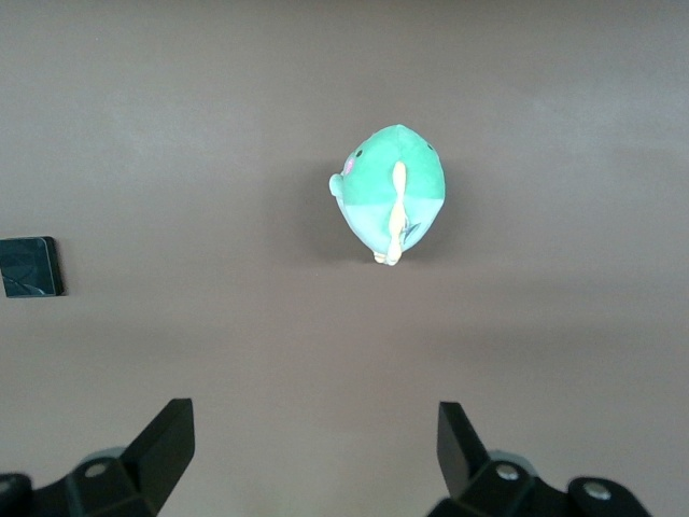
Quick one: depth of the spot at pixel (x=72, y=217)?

57.9 cm.

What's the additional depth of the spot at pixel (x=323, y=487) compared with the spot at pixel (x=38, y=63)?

9.8 cm.

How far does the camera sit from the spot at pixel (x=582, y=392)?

60.5 cm.

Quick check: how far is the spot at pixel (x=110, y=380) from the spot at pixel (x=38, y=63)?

45.1 cm.

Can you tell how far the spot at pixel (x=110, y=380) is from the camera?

62.1 cm.

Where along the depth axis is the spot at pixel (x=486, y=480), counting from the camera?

10.2 cm.

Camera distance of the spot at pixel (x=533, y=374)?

60.2 cm.

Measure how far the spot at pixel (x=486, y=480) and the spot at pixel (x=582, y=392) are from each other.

60.7 cm.

